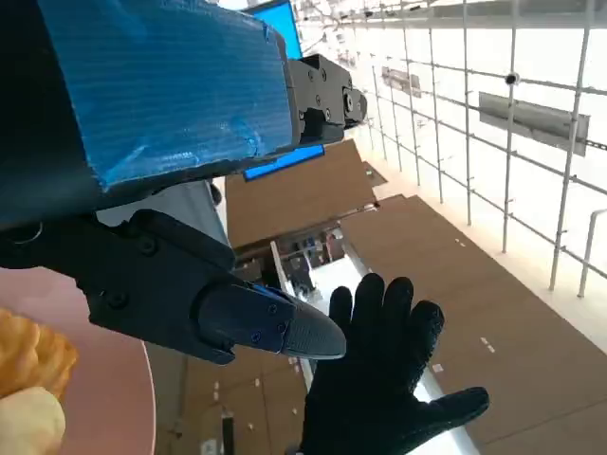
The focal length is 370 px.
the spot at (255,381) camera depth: 8 ft.
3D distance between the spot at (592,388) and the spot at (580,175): 5 ft.
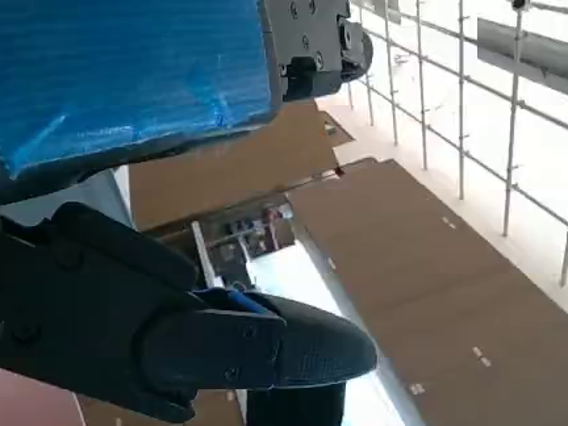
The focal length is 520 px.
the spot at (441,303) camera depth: 9 ft.
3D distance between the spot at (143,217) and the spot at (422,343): 7 ft.
